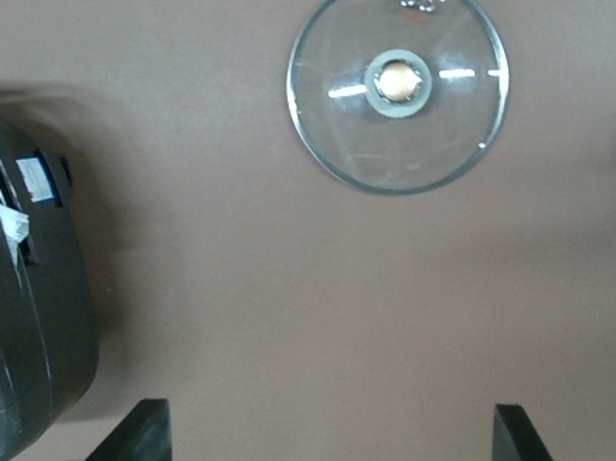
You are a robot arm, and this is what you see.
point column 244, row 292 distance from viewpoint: 0.66 metres.
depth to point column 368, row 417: 0.67 metres.
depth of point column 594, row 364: 0.62 metres.
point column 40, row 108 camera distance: 0.65 metres.
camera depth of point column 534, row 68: 0.58 metres.
